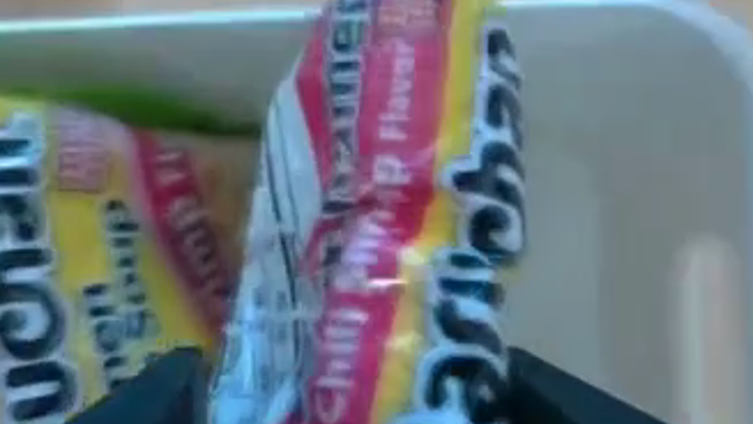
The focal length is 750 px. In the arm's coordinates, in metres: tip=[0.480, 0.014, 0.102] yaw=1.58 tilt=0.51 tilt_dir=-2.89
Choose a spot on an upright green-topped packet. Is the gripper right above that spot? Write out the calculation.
Upright green-topped packet: at (371, 284)
Where the gripper would land: (342, 375)
Offset right in the picture ≈ 0.005 m
Offset up in the picture ≈ 0.011 m
Picture right, in the arm's axes = (cos(yaw), sin(yaw)) = (cos(1.58), sin(1.58)) = (-0.009, 1.000)
Picture up, in the arm's axes = (-sin(yaw), cos(yaw)) = (-1.000, -0.009)
Move = offset right × picture right + offset up × picture up = 0.005 × (-0.009, 1.000) + 0.011 × (-1.000, -0.009) = (-0.011, 0.005) m
Goal = tip + move = (0.480, 0.014) + (-0.011, 0.005) = (0.469, 0.019) m
Distance to move = √((-0.011)² + 0.005²) = 0.012 m
Lined up (within 0.02 m)? 0.012 < 0.02, so yes
